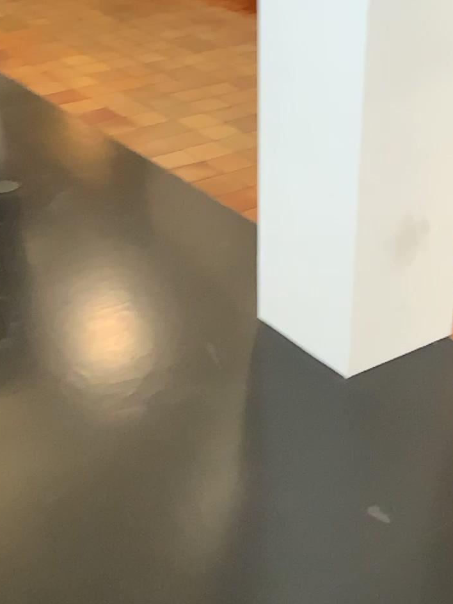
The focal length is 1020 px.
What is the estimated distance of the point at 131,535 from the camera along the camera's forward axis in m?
3.34

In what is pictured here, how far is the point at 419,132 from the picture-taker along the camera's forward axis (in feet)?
12.4

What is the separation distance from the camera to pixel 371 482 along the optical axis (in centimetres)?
356

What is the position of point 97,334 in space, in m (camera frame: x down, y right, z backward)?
(0.14, -0.56, -4.43)

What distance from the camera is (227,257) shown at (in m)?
4.98

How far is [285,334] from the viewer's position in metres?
4.38

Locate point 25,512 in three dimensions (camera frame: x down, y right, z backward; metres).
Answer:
(0.70, -0.67, -3.45)

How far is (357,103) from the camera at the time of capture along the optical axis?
3.56 m

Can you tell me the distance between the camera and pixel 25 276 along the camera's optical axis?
4855 millimetres

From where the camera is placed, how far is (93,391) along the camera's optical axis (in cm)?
407

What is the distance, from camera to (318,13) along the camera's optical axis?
3619 millimetres
